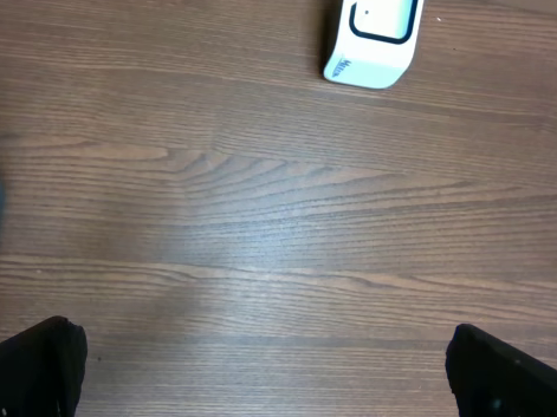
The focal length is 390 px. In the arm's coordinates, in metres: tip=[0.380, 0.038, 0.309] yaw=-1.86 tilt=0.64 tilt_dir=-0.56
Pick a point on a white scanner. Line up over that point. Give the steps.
White scanner: at (374, 27)
Going straight down, the gripper lands at: (200, 285)
Error right in the picture ~ 0.170 m
Error up in the picture ~ 0.272 m
Picture right, in the arm's axes = (cos(yaw), sin(yaw)) = (cos(-1.86), sin(-1.86)) = (-0.285, -0.958)
Picture up, in the arm's axes = (-sin(yaw), cos(yaw)) = (0.958, -0.285)
Move = error right * picture right + error up * picture up = 0.170 * (-0.285, -0.958) + 0.272 * (0.958, -0.285) = (0.212, -0.240) m
Goal = tip + move = (0.380, 0.038) + (0.212, -0.240) = (0.592, -0.202) m
Length of the move = sqrt(0.212**2 + (-0.240)**2) = 0.320 m
Lined up already (within 0.02 m)? 0.320 >= 0.02, so no
